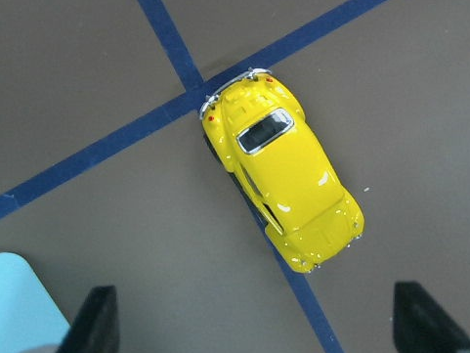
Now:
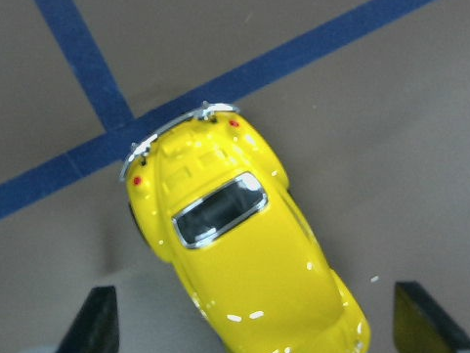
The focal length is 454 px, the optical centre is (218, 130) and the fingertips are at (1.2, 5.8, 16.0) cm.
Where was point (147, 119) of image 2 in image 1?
[212, 82]
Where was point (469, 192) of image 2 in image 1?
[427, 127]
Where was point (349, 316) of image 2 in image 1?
[350, 208]
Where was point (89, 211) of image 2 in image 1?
[177, 144]
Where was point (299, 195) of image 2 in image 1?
[312, 127]
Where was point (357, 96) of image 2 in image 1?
[347, 62]
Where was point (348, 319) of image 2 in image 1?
[349, 210]
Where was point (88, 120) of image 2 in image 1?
[175, 84]
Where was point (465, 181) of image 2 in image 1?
[424, 120]
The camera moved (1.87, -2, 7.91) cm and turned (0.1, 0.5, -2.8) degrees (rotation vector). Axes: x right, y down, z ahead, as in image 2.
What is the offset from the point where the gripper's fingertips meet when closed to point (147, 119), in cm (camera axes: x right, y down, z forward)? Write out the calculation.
Match in image 1: (212, 82)
Lens distortion: small
With the camera's turn undone = (212, 82) rotated by (-0.1, -0.5, 2.8) degrees = (210, 82)
Disparity in x = 210 - 147 = 63 px
Pixels from centre = 210 - 218 = -8 px
Depth = (focal length * move right - pixels from centre * move ahead) / disparity = (454 * 1.87 - (-8) * 7.91) / 63 = (848.98 - (-63.28)) / 63 = 912.26 / 63 = 14.5 cm
Right of the camera = (x - centre x) * depth / focal length = (147 - 218) * 14.5 / 454 = -2.3 cm
Down from the camera = (y - centre y) * depth / focal length = (119 - 130) * 14.5 / 454 = -0.4 cm
From the fingertips = (right, down, depth) - fingertips = (-2.3, -0.4, 14.5) - (1.2, 5.8, 16.0) = (-3.5, -6.2, -1.5) cm
Between the fingers? no
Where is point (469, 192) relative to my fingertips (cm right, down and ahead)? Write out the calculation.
Match in image 1: (427, 127)
Lens distortion: small
With the camera's turn undone = (427, 127) rotated by (-0.1, -0.5, 2.8) degrees = (422, 138)
Disparity in y = 138 - 192 = -54 px
Pixels from centre = 138 - 130 = 8 px
Depth = (focal length * move down - pixels from centre * move ahead) / disparity = (454 * (-2) - 8 * 7.91) / (-54) = (-908 - 63.28) / (-54) = -971.28 / (-54) = 18.0 cm
Right of the camera = (x - centre x) * depth / focal length = (469 - 218) * 18.0 / 454 = 10.0 cm
Down from the camera = (y - centre y) * depth / focal length = (192 - 130) * 18.0 / 454 = 2.5 cm
From the fingertips = (right, down, depth) - fingertips = (10.0, 2.5, 18.0) - (1.2, 5.8, 16.0) = (8.8, -3.3, 2.0) cm
Between the fingers? no
